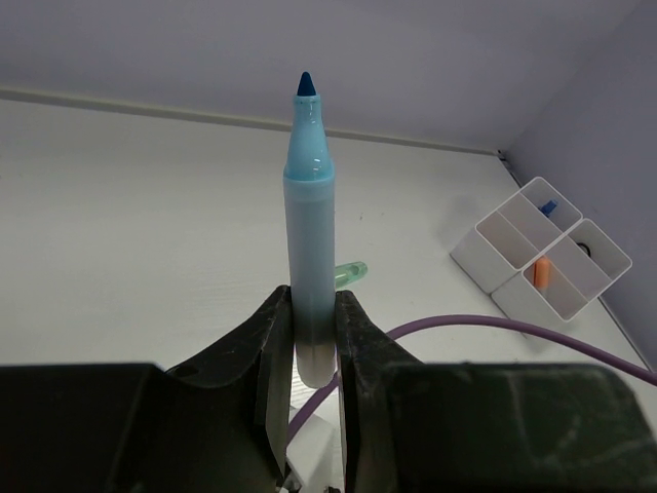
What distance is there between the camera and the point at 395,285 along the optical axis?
1.898 ft

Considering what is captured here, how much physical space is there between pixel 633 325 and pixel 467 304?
402 millimetres

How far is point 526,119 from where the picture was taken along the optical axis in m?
0.92

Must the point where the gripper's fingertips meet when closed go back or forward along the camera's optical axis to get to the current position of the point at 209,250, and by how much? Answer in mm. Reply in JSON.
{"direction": "forward", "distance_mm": 345}

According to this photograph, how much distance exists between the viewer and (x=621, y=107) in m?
0.77

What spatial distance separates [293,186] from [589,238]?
67.0 centimetres

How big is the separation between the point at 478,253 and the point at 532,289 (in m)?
0.09

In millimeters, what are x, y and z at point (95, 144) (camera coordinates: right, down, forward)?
(-309, -142, 522)

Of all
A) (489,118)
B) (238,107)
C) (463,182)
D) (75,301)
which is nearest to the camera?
(75,301)

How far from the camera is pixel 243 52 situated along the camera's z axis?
0.59 m

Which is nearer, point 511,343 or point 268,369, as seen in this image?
point 268,369

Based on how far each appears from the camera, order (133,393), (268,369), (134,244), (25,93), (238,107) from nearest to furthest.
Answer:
(133,393) → (268,369) → (134,244) → (25,93) → (238,107)

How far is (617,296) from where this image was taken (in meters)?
0.79

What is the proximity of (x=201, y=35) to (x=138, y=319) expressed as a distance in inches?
15.73

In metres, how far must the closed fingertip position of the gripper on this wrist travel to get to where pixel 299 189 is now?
0.05

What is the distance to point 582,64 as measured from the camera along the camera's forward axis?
81.4 centimetres

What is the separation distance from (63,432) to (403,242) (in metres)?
0.62

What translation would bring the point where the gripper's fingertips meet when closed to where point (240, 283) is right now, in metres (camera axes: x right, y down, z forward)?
(-0.103, 0.022, 0.334)

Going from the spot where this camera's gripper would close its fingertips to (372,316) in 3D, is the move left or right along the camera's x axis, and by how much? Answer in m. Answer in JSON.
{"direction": "right", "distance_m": 0.059}

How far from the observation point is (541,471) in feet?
0.10

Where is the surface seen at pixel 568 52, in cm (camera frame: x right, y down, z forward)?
(46.4, -39.0, 77.8)

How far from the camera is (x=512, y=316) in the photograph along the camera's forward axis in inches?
24.36

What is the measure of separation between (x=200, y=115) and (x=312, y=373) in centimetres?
60.3

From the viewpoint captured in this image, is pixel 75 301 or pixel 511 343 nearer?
pixel 75 301

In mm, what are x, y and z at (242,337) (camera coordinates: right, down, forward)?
(-21, 20, 96)

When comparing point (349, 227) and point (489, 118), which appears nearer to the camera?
point (349, 227)

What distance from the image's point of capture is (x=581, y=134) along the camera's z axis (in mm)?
838
